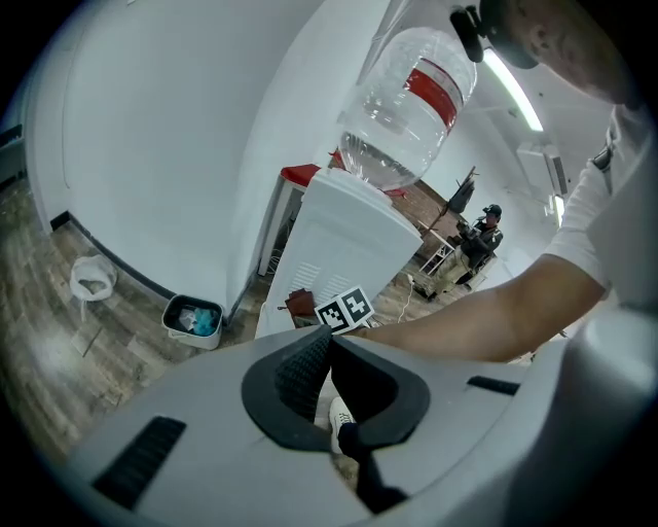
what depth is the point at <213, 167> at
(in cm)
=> 30.4 cm
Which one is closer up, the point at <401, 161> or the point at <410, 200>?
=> The point at <401, 161>
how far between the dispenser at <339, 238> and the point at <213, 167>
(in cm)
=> 36.8 cm
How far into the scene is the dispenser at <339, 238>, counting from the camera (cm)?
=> 31.9 cm
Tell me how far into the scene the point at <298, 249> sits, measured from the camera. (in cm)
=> 33.8 cm
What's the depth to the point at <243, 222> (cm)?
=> 48.7 cm
